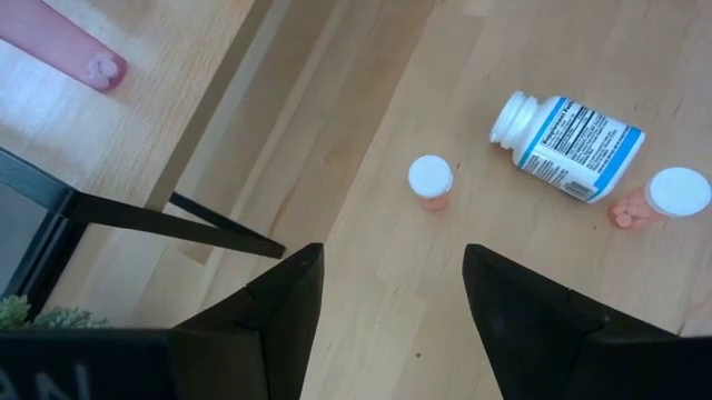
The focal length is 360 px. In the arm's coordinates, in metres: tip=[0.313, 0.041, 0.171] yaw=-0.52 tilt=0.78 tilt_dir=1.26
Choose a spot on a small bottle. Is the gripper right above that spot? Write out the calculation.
Small bottle: at (675, 193)
Where the gripper would land: (420, 319)
Gap right in the image ≈ 0.140 m
Gap up in the image ≈ 0.053 m
Image right, in the arm's axes = (cos(yaw), sin(yaw)) = (cos(-0.52), sin(-0.52)) = (0.868, -0.497)
Image up, in the arm's axes = (-sin(yaw), cos(yaw)) = (0.497, 0.868)
Move = gap right · image right + gap up · image up = 0.140 · (0.868, -0.497) + 0.053 · (0.497, 0.868) = (0.148, -0.024) m
New position = tip + move = (0.313, 0.041) + (0.148, -0.024) = (0.461, 0.017) m
Length of the move = √(0.148² + (-0.024)²) = 0.150 m
Lined up (within 0.02 m)? 0.150 ≥ 0.02, so no
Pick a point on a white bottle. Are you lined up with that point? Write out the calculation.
White bottle: at (574, 146)
Where the gripper would land: (420, 319)
Gap right in the image ≈ 0.106 m
Gap up in the image ≈ 0.097 m
Image right, in the arm's axes = (cos(yaw), sin(yaw)) = (cos(-0.52), sin(-0.52)) = (0.868, -0.497)
Image up, in the arm's axes = (-sin(yaw), cos(yaw)) = (0.497, 0.868)
Move = gap right · image right + gap up · image up = 0.106 · (0.868, -0.497) + 0.097 · (0.497, 0.868) = (0.140, 0.032) m
New position = tip + move = (0.313, 0.041) + (0.140, 0.032) = (0.453, 0.073) m
Length of the move = √(0.140² + 0.032²) = 0.144 m
Lined up (within 0.02 m)? 0.144 ≥ 0.02, so no
